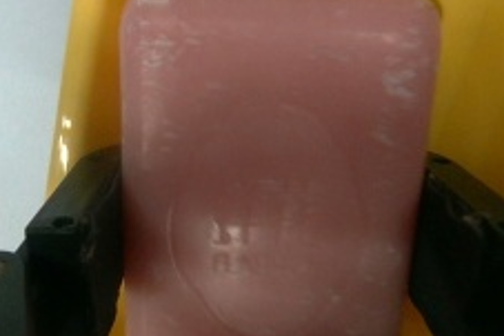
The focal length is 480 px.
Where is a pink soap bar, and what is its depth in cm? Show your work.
Position in the image: (280, 76)
Edge pixels: (125, 195), (418, 195)
Apparent size = 418 − 125 = 293 px
Actual size ≈ 4.3 cm
Distance = focal length × actual size / apparent size = 480 × 4.3 / 293 = 7.0 cm
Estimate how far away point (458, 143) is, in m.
0.10
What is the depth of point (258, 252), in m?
0.07
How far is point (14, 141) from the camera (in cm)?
13.5
